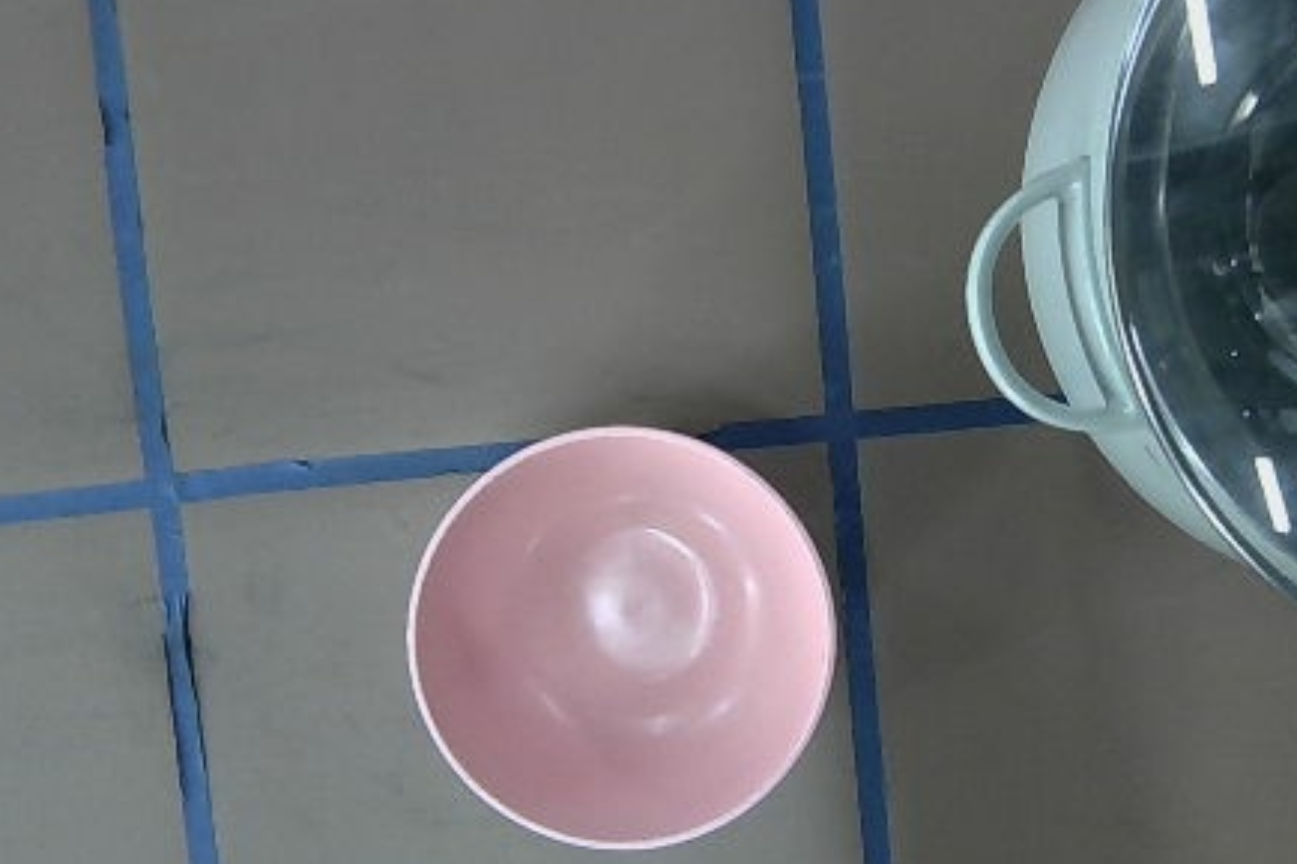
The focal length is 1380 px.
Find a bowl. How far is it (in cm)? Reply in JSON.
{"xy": [623, 635], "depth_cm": 47.9}
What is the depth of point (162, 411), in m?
0.482
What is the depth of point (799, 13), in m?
0.473
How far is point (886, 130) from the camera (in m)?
0.476
